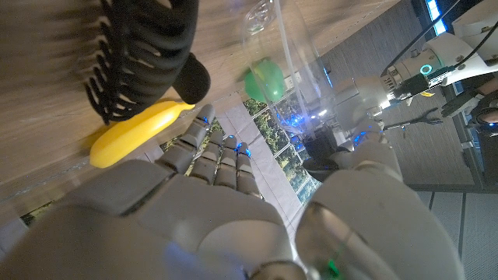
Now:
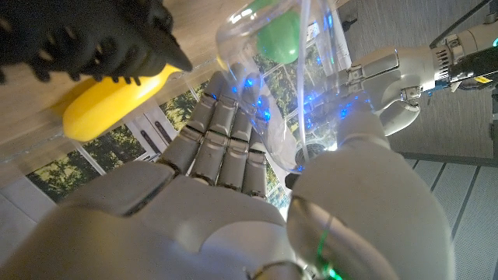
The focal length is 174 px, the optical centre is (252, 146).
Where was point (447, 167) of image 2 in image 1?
[436, 196]
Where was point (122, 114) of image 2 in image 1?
[140, 143]
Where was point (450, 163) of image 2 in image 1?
[438, 192]
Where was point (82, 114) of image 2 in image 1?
[108, 143]
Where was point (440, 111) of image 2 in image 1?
[416, 143]
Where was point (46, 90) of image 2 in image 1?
[89, 123]
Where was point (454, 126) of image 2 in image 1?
[431, 156]
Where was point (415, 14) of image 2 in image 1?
[376, 66]
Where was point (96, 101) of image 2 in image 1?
[122, 132]
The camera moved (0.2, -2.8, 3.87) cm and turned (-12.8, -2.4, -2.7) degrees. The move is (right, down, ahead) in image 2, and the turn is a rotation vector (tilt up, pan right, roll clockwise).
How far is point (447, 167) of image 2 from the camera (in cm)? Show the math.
Same point in image 1: (436, 196)
Lens distortion: small
With the camera's turn undone = (436, 196) rotated by (12.8, 2.4, 2.7) degrees = (442, 166)
Shift in x = 442 − 447 = -5 px, too small to triangulate
Depth ≈ 159.2 cm
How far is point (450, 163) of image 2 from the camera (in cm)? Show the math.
Same point in image 1: (438, 192)
Lens distortion: small
With the camera's turn undone = (438, 192) rotated by (12.8, 2.4, 2.7) degrees = (445, 162)
Shift in x = 445 − 450 = -5 px, too small to triangulate
Depth ≈ 160.5 cm
